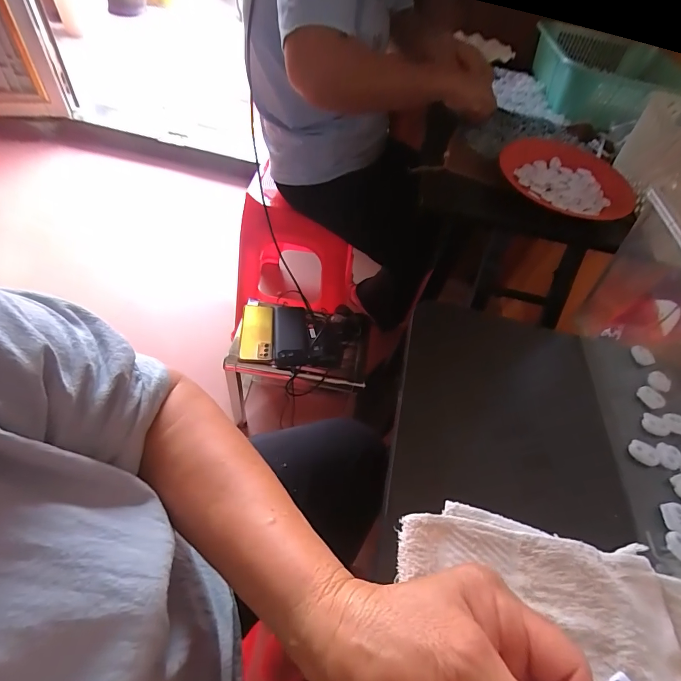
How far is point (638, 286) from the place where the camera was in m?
0.565

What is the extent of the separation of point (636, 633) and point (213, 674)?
0.900 feet

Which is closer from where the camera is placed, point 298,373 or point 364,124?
point 364,124

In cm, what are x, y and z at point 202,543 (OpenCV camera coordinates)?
(-9.6, 14.1, 26.3)

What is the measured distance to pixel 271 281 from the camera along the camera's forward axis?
145.8cm

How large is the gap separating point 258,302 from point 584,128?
76.5cm

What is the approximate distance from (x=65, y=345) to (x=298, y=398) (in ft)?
2.938

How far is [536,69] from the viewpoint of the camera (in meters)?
0.935

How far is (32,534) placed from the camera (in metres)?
0.165

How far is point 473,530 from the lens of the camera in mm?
256

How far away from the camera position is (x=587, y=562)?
24.7 cm

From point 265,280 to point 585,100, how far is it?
1082mm

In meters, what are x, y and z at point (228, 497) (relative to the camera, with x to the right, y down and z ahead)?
(-0.072, 0.101, 0.243)

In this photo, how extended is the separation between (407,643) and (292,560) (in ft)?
0.231

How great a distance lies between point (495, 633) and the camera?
17.1cm

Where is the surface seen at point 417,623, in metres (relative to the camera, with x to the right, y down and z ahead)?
(0.035, 0.127, 0.170)

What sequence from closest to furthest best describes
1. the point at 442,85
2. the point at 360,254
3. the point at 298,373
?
the point at 442,85 → the point at 298,373 → the point at 360,254

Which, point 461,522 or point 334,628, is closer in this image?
point 334,628

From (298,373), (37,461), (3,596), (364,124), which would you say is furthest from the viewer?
(298,373)

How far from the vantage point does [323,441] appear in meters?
0.608

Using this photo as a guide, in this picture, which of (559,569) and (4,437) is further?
(559,569)

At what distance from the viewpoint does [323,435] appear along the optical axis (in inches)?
23.88

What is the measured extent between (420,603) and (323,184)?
817mm
